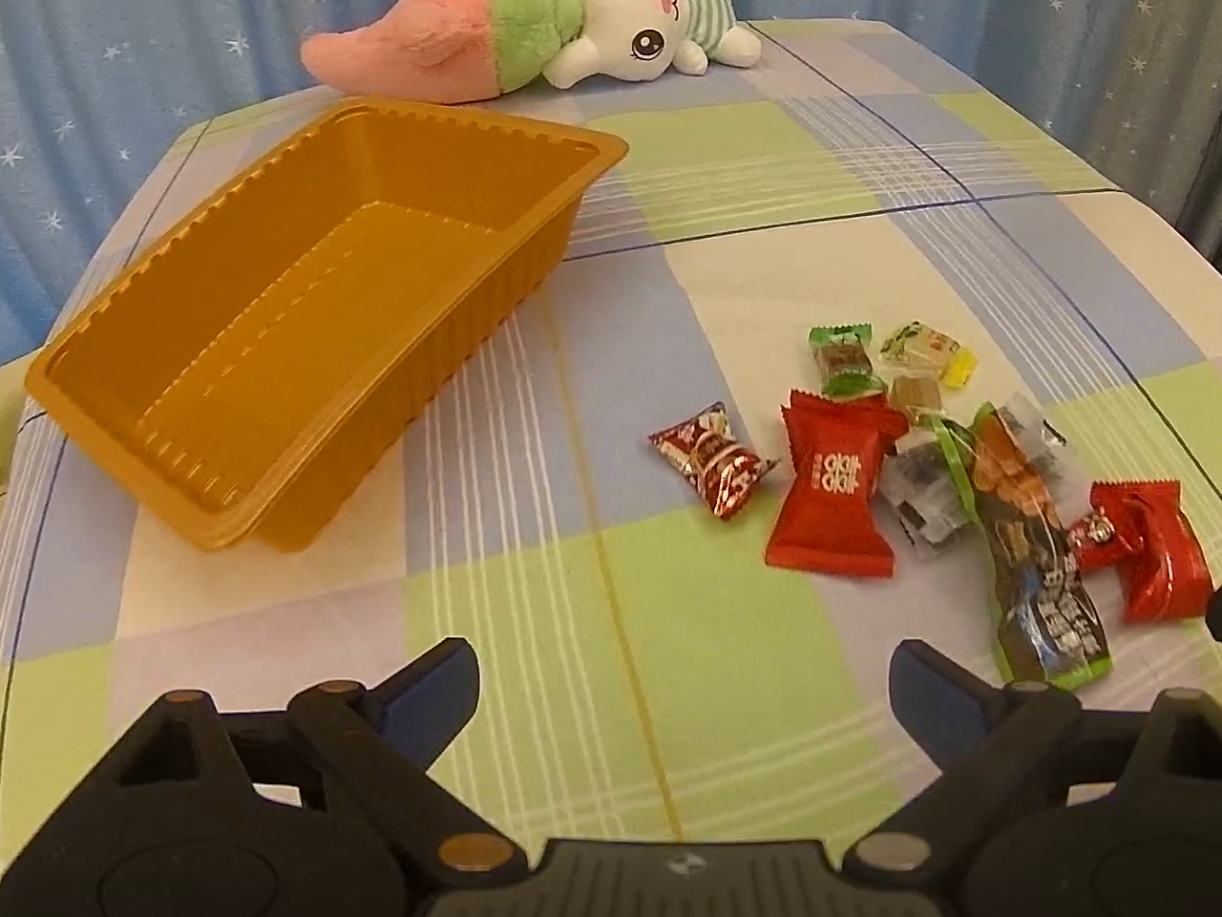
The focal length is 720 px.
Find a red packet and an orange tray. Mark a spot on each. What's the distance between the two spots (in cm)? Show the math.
Red packet: pixel (823, 531), depth ≈ 25.4 cm
Orange tray: pixel (276, 342), depth ≈ 33.2 cm
Difference across the image ≈ 28.3 cm
Depth difference = 33.2 - 25.4 = 7.8 cm
Total distance = sqrt(difference across the image^2 + depth difference^2) = sqrt(28.3^2 + 7.8^2) = 29.4 cm
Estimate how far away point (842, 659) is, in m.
0.238
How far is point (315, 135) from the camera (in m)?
0.353
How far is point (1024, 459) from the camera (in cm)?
24.2
